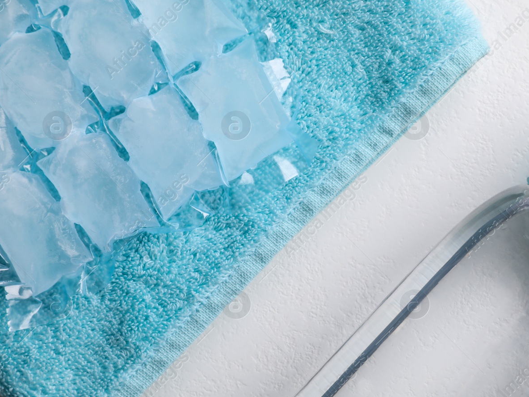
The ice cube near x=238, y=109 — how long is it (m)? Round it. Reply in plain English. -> The length of the ice cube near x=238, y=109 is about 0.04 meters.
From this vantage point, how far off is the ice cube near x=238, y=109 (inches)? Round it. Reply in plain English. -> In camera coordinates, the ice cube near x=238, y=109 has a depth of 8 inches.
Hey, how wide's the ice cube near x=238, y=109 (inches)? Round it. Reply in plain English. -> The true width of the ice cube near x=238, y=109 is 1 inch.
